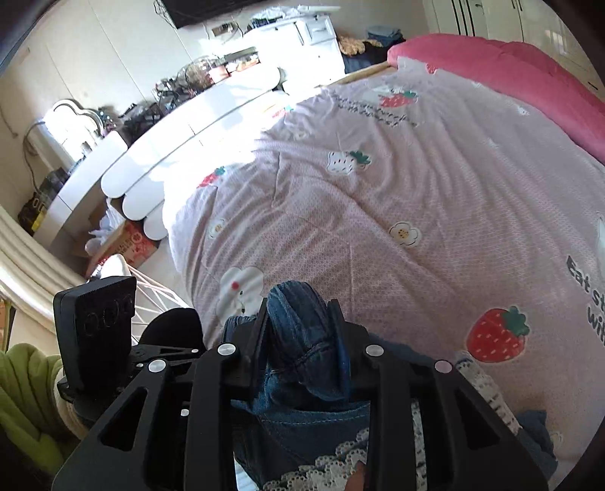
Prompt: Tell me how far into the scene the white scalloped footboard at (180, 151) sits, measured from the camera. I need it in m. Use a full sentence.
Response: The white scalloped footboard at (180, 151) has a depth from the camera of 1.067 meters.

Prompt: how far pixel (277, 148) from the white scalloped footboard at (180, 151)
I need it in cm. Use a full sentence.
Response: Measured point to point, pixel (277, 148) and the white scalloped footboard at (180, 151) are 96.4 centimeters apart.

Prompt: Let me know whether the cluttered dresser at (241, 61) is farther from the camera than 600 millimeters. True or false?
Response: True.

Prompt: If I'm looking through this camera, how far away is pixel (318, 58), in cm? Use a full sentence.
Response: Along the camera's viewing axis, pixel (318, 58) is 112.3 centimeters out.

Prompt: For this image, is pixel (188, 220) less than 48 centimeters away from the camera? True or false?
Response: True.

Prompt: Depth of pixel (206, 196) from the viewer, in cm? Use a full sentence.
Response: The camera sees pixel (206, 196) at a depth of 39.1 centimeters.

